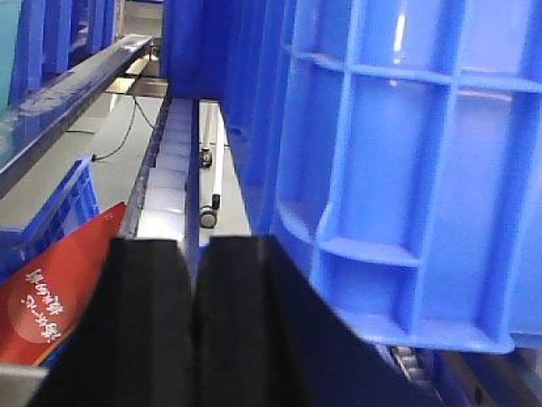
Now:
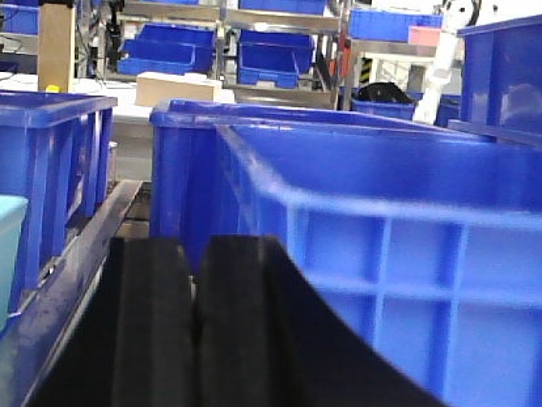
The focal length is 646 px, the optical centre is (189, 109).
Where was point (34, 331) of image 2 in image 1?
[37, 108]
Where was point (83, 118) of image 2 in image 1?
out of view
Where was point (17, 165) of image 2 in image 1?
out of view
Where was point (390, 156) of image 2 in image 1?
out of view
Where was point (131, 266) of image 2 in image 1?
on the gripper
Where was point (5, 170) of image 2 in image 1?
out of view
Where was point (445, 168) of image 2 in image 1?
out of view
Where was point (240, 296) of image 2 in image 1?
on the gripper
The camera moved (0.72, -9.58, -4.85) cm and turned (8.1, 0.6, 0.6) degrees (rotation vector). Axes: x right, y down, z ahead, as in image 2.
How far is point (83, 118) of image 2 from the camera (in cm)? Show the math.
Same point in image 1: out of view, so can't triangulate
Estimated depth ≈ 72.3 cm
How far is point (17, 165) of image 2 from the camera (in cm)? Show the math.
Same point in image 1: out of view, so can't triangulate
Estimated depth ≈ 52.6 cm
